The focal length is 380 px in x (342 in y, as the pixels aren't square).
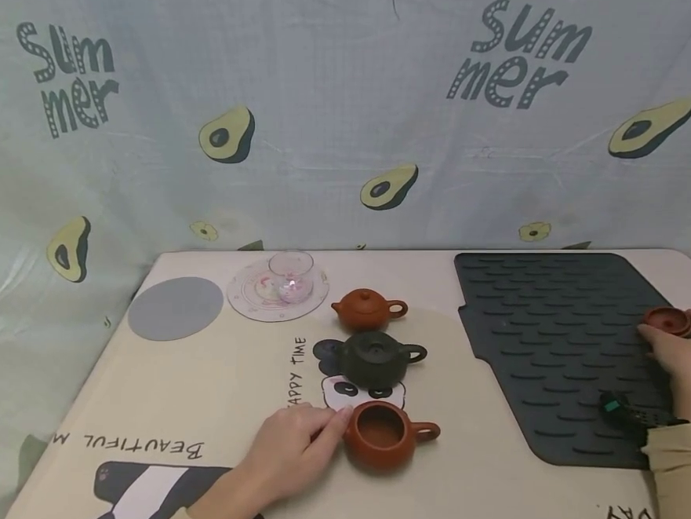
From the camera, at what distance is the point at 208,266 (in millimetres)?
691

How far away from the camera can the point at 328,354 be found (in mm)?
543

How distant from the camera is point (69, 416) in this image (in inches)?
17.46

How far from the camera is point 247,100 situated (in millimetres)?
517

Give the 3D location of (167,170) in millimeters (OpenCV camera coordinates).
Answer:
(-298, -165, 600)

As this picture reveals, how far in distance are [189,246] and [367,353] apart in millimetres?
436

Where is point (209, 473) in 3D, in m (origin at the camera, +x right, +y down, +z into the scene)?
(-0.155, 0.271, 0.412)

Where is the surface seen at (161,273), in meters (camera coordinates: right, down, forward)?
(-0.345, 0.029, 0.669)

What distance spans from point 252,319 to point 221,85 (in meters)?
0.384

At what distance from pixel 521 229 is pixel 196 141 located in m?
0.593

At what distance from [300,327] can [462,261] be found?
343 mm

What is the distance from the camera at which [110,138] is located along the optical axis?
50.5cm

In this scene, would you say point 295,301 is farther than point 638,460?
Yes

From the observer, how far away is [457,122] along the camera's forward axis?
576 mm

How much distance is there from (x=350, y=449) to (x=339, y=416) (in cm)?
4.4

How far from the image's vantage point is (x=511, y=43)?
1.688 feet

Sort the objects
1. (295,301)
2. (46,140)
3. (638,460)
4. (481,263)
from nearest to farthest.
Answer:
(46,140) → (638,460) → (295,301) → (481,263)

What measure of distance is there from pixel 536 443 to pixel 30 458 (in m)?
0.585

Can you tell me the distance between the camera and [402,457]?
41.5 cm

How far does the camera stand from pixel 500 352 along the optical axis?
562 mm

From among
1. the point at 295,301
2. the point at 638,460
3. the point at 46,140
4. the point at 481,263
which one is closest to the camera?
the point at 46,140

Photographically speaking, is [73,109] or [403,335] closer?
[73,109]

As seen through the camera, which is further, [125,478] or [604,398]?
[604,398]
